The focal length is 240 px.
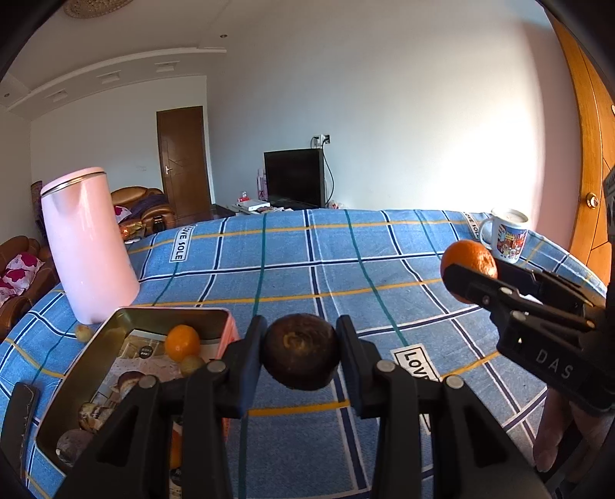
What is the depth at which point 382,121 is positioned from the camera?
1.197 meters

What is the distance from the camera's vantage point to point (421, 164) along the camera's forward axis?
1.120m

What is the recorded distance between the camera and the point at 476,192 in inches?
36.39

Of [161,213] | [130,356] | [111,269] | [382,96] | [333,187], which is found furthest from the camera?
[161,213]

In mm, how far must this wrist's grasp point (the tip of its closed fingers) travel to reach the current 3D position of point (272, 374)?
40

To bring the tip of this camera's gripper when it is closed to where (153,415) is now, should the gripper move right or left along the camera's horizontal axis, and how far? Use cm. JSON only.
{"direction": "left", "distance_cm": 4.4}

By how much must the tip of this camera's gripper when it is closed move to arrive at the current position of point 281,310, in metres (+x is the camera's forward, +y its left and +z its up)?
(0.146, 0.022, -0.022)

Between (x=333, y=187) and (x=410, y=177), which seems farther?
(x=333, y=187)

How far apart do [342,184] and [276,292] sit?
151.3cm

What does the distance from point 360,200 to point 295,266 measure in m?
1.350

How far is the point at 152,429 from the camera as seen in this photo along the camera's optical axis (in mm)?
44

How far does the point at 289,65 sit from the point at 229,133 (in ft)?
5.323

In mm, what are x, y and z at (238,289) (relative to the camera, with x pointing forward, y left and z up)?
(322, 87, -37)

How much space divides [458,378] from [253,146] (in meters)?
2.882

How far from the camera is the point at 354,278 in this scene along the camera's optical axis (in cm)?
33.4

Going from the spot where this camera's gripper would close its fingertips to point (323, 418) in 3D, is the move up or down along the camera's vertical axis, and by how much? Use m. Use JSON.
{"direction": "down", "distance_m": 0.084}

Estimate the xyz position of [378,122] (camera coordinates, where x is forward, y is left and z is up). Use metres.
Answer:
(1.220, -0.484, 0.877)

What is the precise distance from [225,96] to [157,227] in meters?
2.143

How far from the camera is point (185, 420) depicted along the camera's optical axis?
0.162 feet

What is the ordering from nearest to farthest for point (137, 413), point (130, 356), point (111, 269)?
point (137, 413) < point (130, 356) < point (111, 269)

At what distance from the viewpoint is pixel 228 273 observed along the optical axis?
14.01 inches

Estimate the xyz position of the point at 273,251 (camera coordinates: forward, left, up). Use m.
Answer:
(0.385, 0.045, 0.018)

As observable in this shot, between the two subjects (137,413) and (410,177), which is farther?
(410,177)

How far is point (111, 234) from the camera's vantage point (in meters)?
0.260

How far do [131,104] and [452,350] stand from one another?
15.354 feet

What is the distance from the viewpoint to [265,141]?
89.53 inches

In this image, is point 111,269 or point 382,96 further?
point 382,96
